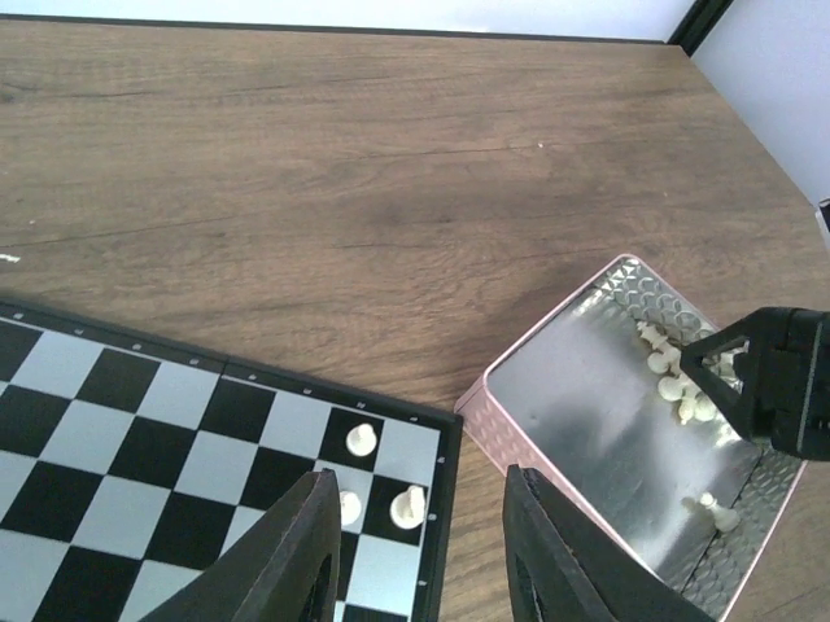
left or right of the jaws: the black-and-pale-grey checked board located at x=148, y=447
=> left
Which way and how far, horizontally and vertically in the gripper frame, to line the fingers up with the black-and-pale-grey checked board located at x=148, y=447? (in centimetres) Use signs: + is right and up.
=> [-13.8, -9.6]
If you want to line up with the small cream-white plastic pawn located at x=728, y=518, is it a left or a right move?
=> right
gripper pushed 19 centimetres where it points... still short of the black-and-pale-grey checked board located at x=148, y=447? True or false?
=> False
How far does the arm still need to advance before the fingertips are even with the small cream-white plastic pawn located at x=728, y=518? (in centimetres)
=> 15.5
